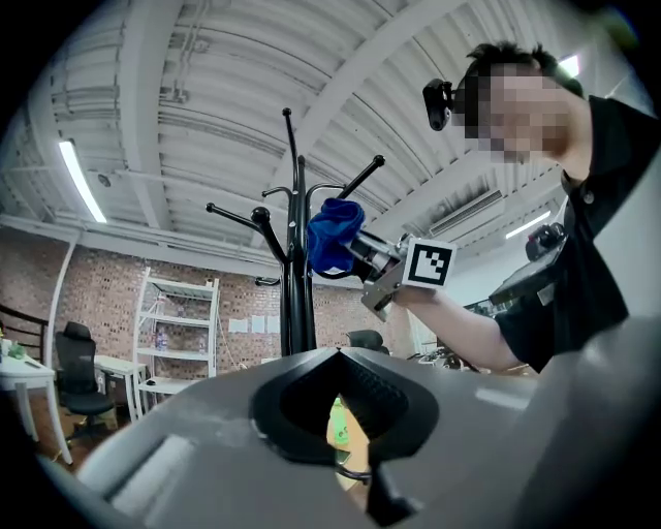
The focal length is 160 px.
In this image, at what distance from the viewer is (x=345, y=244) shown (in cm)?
23.8

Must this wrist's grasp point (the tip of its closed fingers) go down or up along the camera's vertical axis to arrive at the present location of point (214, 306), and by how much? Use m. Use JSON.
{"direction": "down", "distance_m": 0.394}

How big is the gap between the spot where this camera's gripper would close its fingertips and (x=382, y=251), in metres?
0.16

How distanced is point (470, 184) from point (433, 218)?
0.89 meters

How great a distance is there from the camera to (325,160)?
1518 millimetres

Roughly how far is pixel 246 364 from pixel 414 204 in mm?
3487

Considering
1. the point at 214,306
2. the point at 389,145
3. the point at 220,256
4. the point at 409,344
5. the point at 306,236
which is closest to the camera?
the point at 306,236

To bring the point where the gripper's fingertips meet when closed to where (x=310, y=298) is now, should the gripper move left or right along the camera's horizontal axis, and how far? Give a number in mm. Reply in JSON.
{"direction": "left", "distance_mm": 50}

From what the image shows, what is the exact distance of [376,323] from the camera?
160.79 inches

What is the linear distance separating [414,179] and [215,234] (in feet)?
10.79

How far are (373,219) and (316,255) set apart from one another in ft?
8.26

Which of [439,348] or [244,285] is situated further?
[244,285]

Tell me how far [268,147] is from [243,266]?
200.6 centimetres

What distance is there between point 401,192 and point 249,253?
8.355 ft

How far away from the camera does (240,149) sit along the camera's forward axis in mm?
1210

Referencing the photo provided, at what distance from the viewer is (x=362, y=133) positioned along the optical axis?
1261 millimetres

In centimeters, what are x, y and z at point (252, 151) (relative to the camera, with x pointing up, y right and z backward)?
(123.7, -87.8, -126.9)

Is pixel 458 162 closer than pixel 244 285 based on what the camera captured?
Yes

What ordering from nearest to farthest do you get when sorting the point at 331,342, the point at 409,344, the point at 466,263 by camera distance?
the point at 331,342 → the point at 466,263 → the point at 409,344

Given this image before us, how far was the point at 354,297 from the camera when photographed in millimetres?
3967

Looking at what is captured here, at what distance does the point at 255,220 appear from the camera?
0.490 feet

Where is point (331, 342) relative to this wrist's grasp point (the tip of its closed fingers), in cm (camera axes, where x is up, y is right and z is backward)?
(-145.8, -13.8, -298.6)

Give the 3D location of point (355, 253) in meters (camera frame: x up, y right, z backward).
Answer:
(0.027, 0.030, -0.247)

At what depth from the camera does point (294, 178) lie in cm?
32.4

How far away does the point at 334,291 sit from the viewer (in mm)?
3636

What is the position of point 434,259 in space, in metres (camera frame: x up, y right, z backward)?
(0.015, 0.136, -0.198)

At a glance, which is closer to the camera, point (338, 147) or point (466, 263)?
point (338, 147)
